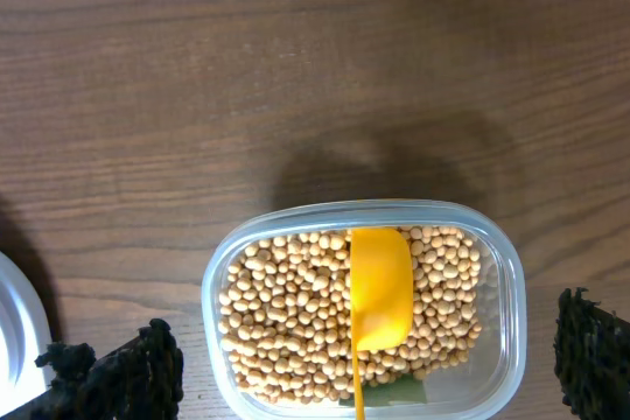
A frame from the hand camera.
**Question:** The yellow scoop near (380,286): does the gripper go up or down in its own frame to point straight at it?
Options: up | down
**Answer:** down

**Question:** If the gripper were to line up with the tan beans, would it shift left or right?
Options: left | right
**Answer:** left

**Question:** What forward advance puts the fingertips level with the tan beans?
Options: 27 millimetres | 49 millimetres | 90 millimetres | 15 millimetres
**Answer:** 90 millimetres

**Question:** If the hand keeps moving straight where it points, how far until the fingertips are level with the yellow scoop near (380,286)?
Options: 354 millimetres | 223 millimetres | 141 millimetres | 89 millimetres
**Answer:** 89 millimetres

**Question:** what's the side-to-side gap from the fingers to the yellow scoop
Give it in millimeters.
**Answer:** Right by 14 millimetres.

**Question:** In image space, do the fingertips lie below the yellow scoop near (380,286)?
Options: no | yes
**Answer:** yes

